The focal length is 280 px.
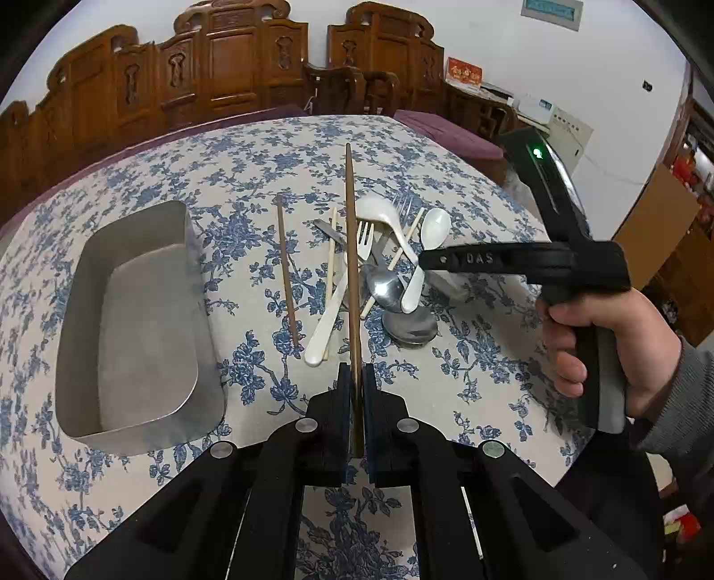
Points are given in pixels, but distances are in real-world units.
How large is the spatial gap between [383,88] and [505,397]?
0.98 m

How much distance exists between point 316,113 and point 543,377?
43.54 inches

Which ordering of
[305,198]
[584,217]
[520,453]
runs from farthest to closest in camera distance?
[305,198] > [520,453] > [584,217]

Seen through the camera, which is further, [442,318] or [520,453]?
[442,318]

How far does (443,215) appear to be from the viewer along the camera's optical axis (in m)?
0.31

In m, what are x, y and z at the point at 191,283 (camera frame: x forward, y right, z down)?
(0.172, -0.119, -0.015)

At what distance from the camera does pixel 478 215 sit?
0.36m

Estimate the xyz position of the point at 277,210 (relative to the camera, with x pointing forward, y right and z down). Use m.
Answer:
(0.298, -0.092, -0.109)

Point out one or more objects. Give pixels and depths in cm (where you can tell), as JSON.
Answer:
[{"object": "tablecloth", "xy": [469, 370], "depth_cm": 20.4}, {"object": "dark chopstick", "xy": [351, 250]}, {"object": "metal tray", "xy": [134, 321], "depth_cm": 18.4}]

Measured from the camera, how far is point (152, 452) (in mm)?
129

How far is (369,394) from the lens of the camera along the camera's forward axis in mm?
97

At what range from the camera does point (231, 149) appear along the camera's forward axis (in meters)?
0.41

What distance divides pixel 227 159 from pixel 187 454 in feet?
1.43

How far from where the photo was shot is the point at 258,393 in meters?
0.17

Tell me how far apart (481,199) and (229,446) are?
18.25 inches

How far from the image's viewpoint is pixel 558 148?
1146 millimetres

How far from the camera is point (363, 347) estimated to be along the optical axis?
0.21 meters

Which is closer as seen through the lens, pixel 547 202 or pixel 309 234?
pixel 547 202
